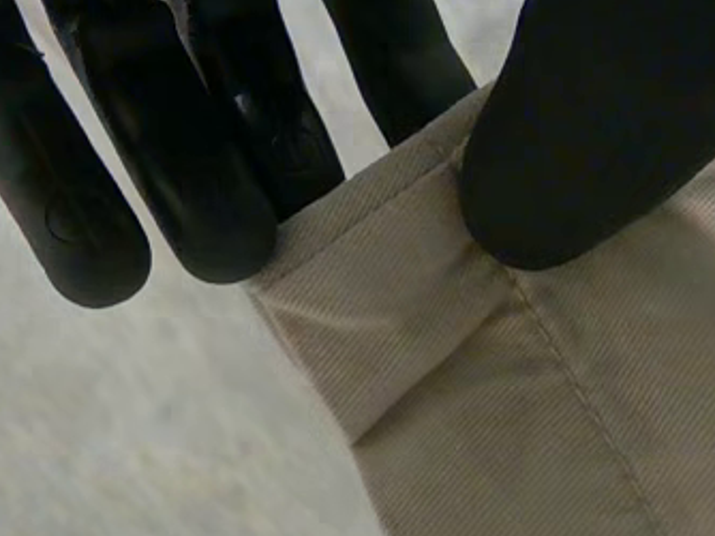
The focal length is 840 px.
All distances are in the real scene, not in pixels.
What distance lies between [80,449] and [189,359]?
10.5cm

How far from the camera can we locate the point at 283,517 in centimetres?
63.3

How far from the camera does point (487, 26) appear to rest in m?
0.790

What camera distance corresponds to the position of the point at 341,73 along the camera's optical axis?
0.746 m

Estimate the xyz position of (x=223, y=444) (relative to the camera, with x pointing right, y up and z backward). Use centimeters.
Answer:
(-10.3, -13.6, -63.8)

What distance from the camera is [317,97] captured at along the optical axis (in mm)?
734

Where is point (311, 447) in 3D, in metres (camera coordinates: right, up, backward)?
(-0.036, -0.140, -0.651)

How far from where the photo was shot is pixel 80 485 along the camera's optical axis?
0.607 m

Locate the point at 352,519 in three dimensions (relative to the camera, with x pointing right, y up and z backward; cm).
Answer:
(-0.4, -19.4, -64.4)

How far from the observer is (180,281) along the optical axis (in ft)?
2.181

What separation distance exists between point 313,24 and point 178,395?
1.144ft

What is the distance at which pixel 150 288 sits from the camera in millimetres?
658

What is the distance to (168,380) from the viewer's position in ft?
2.106

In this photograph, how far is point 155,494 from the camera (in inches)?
24.30
